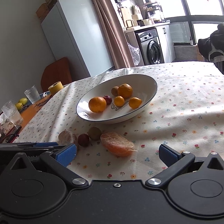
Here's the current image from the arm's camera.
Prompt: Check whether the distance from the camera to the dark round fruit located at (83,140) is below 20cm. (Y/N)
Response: N

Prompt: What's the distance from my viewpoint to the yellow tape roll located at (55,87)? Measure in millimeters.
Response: Around 629mm

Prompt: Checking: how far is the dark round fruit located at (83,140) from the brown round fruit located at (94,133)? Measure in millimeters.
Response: Around 26mm

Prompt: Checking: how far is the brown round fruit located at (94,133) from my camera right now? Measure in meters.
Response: Around 0.251m

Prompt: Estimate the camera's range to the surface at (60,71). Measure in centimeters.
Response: Around 118.0cm

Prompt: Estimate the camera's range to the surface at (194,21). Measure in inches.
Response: Around 65.3in

